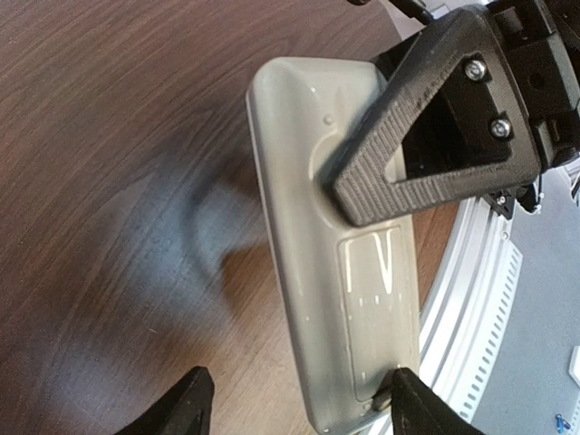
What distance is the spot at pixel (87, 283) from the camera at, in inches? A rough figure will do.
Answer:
approx. 7 inches
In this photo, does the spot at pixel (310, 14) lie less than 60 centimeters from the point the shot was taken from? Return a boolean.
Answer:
true
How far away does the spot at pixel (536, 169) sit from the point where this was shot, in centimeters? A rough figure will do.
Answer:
approx. 9 centimeters
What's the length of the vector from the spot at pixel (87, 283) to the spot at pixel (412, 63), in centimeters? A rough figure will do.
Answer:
approx. 24 centimeters
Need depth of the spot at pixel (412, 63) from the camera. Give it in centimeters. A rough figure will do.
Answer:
approx. 8 centimeters
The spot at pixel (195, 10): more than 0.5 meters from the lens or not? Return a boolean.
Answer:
false
